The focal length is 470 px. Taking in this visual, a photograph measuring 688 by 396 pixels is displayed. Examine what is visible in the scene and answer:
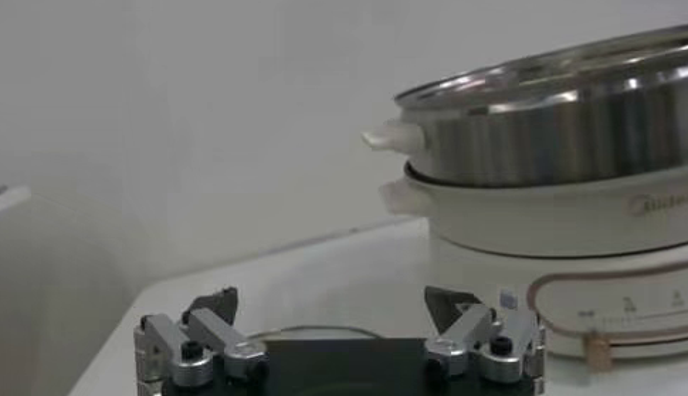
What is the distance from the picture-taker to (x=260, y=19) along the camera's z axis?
0.676 metres

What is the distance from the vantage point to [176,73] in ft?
2.232

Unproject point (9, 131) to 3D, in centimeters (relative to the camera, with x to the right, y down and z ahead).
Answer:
(-51.3, -10.2, 66.9)

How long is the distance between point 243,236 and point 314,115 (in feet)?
0.746

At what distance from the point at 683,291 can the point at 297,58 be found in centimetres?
54.5

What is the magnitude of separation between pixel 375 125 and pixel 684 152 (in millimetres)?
468

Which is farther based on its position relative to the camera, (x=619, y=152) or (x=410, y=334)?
(x=410, y=334)

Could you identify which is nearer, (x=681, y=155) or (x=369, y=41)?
(x=681, y=155)

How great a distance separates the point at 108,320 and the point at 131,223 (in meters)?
0.178

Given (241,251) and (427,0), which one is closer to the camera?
(427,0)

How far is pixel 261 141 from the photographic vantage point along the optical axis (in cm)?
72.2

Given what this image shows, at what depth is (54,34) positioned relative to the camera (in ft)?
2.112

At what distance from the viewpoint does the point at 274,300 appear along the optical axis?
603 mm

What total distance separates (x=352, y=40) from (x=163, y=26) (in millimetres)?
281

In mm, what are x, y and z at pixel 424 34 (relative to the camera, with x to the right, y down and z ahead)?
(121, -248, 711)

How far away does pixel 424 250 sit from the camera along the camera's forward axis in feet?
2.145

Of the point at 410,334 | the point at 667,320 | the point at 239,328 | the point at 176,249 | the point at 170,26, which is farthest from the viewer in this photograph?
the point at 176,249

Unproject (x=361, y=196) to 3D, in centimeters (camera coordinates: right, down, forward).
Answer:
(2.6, -0.3, 76.5)

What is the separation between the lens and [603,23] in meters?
0.739

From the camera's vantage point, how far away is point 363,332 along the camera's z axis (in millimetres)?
487

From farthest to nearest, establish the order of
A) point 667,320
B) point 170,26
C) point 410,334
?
1. point 170,26
2. point 410,334
3. point 667,320

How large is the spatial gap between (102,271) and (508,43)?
2.441ft

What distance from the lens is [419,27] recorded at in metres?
0.707
